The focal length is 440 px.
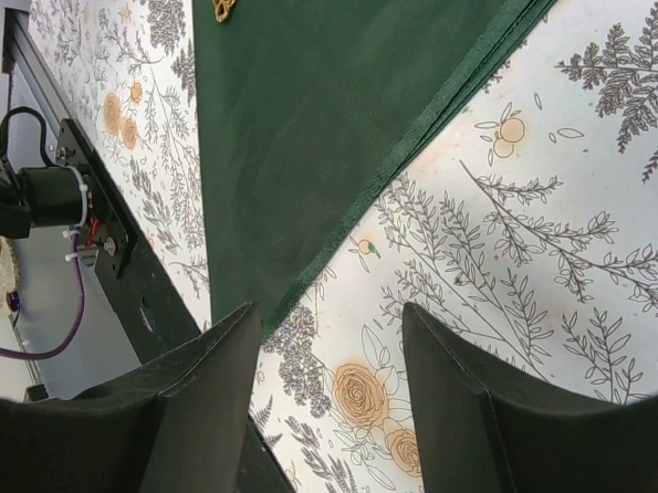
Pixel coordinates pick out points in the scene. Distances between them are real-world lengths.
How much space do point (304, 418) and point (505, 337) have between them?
156 millimetres

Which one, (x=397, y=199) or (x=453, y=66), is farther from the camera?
(x=397, y=199)

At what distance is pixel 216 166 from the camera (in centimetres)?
31.7

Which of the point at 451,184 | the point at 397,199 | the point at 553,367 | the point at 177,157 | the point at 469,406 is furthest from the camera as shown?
the point at 177,157

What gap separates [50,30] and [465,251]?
556mm

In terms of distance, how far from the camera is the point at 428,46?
197 mm

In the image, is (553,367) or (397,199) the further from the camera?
(397,199)

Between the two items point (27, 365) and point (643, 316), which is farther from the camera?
point (27, 365)

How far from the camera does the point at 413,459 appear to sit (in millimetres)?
232

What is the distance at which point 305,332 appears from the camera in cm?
27.7

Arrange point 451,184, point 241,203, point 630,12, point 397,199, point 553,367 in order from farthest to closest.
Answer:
1. point 241,203
2. point 397,199
3. point 451,184
4. point 553,367
5. point 630,12

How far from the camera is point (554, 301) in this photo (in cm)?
17.4

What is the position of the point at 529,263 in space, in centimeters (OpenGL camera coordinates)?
(8.4, -0.7, -17.9)

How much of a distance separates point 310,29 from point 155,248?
0.249 meters

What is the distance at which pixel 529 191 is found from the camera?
0.176m

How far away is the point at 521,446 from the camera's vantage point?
2.10 inches

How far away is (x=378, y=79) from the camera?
0.711 ft

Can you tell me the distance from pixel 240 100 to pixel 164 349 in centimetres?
25.4

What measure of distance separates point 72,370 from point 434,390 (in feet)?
2.205

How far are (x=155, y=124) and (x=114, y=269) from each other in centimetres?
17.3

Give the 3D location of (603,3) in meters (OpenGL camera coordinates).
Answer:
(0.097, 0.086, -0.152)

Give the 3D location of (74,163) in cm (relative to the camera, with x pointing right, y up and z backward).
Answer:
(-29.0, 9.5, -49.7)

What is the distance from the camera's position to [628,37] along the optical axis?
148 millimetres
